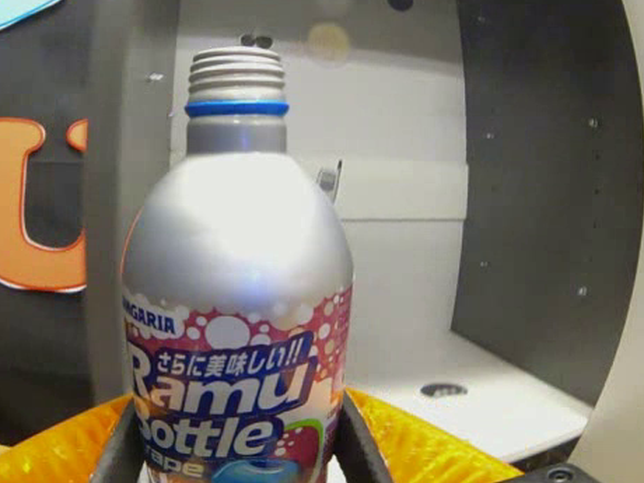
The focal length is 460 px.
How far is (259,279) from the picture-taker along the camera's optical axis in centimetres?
9.0

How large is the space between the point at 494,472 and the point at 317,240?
0.271 feet

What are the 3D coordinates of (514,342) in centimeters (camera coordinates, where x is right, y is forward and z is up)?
(20.8, 43.9, -12.5)

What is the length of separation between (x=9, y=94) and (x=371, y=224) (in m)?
0.583

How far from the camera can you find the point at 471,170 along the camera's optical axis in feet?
1.712

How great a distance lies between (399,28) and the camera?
19.20 inches

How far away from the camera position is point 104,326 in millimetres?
159

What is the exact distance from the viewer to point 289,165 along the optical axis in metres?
0.108

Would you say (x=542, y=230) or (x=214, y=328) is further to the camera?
(x=542, y=230)

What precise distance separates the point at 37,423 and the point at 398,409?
72.9 centimetres

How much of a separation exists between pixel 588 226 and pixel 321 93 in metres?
0.319

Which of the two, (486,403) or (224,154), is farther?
(486,403)

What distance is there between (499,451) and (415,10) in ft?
1.783

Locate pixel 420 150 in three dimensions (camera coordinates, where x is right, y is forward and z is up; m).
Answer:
(0.119, 0.509, 0.118)

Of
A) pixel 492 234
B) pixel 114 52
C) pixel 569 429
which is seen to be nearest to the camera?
pixel 114 52

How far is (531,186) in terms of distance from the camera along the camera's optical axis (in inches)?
16.59

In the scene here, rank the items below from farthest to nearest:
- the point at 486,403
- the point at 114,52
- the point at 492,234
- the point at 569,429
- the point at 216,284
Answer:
the point at 492,234 > the point at 486,403 > the point at 569,429 > the point at 114,52 > the point at 216,284

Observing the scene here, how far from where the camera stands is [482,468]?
97 mm

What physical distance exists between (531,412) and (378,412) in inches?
10.72

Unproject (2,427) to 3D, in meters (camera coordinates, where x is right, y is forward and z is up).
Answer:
(-0.532, 0.571, -0.394)

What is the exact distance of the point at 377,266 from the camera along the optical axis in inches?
20.08

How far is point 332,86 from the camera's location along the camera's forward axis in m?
0.473

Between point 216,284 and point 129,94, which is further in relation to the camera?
point 129,94
